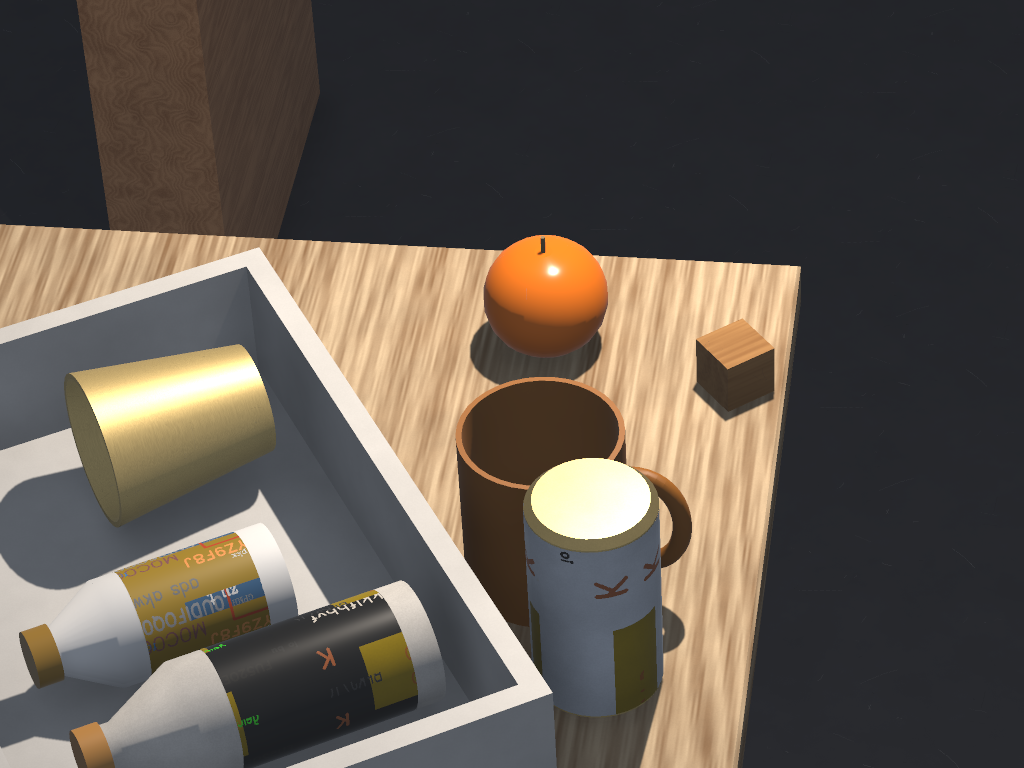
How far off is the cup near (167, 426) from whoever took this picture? 6.4ft
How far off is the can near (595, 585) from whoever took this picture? 6.0ft
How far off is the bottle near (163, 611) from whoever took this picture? 6.2ft
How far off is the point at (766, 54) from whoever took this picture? 12.3ft
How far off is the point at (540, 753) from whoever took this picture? 6.0ft
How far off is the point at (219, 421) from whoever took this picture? 6.5ft
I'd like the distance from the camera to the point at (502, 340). 6.8ft
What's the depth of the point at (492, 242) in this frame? 11.7ft
